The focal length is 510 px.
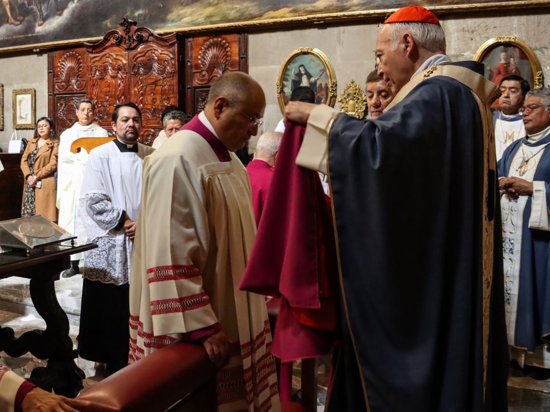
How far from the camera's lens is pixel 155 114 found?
8.53m

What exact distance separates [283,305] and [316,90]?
6148 millimetres

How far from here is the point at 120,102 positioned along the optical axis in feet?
29.8

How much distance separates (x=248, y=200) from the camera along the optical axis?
7.44 ft

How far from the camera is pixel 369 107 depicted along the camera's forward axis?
11.3ft

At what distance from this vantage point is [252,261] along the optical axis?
1592 millimetres

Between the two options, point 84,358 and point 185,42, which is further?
point 185,42

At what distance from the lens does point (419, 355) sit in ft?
4.98

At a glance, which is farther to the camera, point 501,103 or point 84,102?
point 84,102

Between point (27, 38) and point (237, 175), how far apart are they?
9.86m

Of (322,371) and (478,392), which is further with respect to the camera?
(322,371)

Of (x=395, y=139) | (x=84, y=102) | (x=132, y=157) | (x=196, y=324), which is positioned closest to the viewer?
(x=395, y=139)

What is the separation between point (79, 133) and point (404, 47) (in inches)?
238

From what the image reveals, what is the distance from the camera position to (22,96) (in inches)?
402

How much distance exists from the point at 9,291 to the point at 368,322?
563cm

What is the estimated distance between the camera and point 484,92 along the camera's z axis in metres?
1.76

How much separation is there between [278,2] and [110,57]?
3.26m

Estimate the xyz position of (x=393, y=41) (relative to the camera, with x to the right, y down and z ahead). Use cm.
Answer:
(43, -60, 183)

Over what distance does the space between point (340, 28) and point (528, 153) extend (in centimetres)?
400

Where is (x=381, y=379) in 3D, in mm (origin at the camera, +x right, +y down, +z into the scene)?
(321, 526, 1526)

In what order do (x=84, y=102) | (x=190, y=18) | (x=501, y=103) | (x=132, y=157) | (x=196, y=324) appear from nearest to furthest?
(x=196, y=324) < (x=132, y=157) < (x=501, y=103) < (x=84, y=102) < (x=190, y=18)

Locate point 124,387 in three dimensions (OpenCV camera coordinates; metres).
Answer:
(-0.41, 0.49, 1.38)

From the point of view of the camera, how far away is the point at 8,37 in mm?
10533
